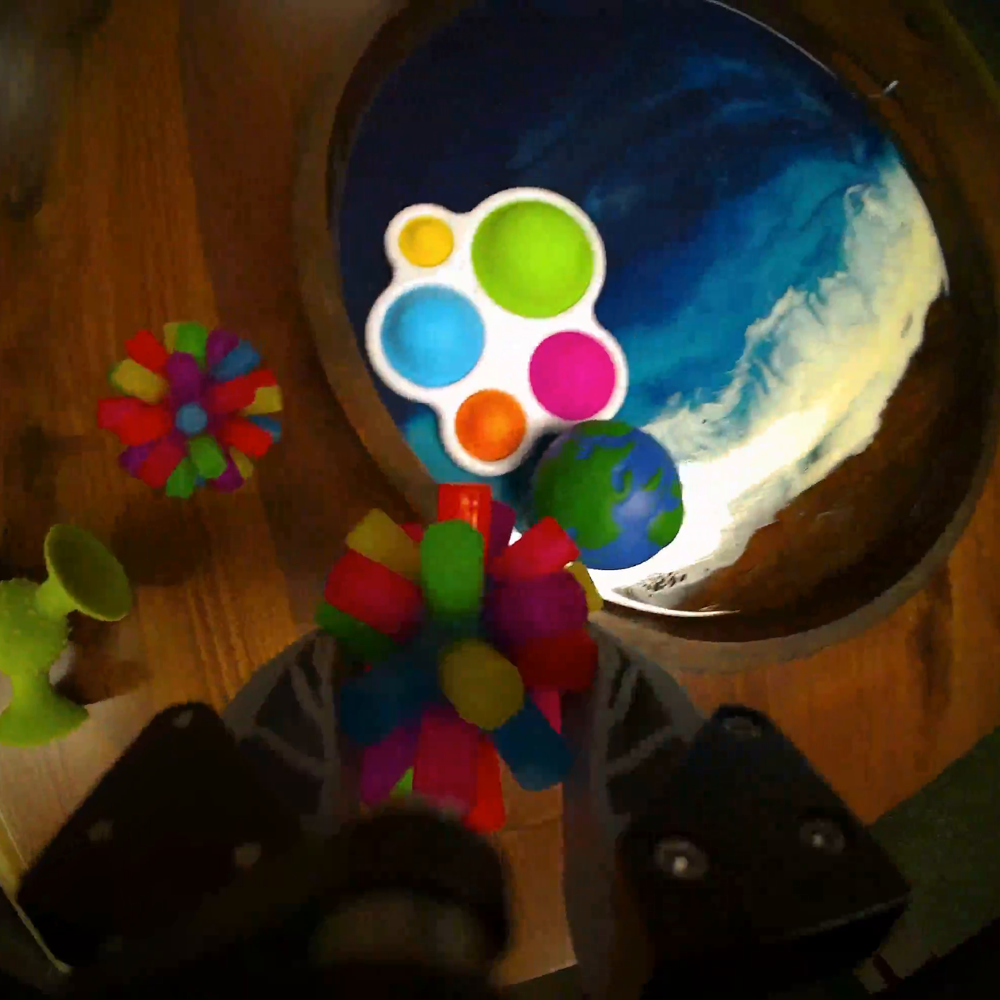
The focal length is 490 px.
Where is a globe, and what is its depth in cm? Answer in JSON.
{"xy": [606, 481], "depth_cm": 17.7}
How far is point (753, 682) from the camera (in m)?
0.268
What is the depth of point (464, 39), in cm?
23.1
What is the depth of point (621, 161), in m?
0.242
